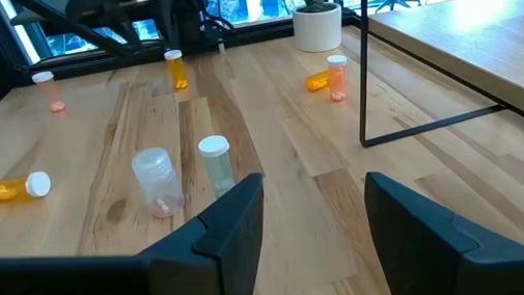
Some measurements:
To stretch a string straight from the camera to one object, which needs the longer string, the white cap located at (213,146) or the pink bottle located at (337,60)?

the pink bottle

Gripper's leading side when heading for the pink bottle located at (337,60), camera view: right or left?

right

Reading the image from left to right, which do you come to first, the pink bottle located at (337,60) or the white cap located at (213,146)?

the white cap

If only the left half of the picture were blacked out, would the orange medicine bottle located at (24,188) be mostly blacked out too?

yes

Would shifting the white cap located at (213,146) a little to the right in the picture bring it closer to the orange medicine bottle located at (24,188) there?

no

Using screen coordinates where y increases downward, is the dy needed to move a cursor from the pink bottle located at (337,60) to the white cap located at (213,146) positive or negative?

positive

